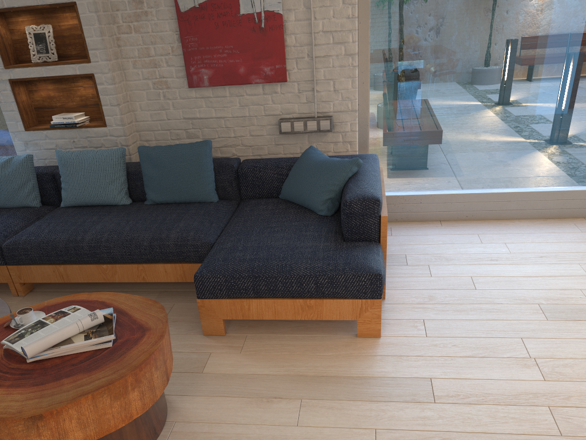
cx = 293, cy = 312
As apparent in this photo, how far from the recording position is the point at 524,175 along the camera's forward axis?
152 inches

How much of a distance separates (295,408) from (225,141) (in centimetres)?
250

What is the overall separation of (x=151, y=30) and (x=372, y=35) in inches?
62.3

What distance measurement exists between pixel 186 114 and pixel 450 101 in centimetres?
199

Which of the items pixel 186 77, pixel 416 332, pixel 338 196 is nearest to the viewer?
pixel 416 332

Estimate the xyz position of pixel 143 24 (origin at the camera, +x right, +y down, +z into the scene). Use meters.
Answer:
(-1.07, -2.06, 3.57)

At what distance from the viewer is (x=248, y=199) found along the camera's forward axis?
368 cm

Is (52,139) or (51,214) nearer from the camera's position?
(51,214)

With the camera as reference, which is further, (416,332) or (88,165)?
(88,165)

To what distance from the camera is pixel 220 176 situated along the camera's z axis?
3595 millimetres

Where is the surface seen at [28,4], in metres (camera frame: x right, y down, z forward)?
(-1.82, -2.13, 3.44)

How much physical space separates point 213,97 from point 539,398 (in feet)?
10.0

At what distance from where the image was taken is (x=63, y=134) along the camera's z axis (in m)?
3.88

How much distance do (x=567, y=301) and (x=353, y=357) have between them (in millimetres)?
1350

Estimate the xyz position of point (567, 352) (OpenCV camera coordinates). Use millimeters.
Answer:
(1366, 193, 2478)

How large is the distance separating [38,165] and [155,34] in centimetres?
141

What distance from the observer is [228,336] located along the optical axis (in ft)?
9.24

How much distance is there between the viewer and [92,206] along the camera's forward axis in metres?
3.66

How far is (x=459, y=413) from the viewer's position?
2159 millimetres

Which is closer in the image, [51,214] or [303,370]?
[303,370]

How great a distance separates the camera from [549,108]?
3610 millimetres

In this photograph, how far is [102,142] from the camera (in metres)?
3.88

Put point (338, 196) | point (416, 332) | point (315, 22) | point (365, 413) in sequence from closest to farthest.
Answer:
point (365, 413) → point (416, 332) → point (338, 196) → point (315, 22)
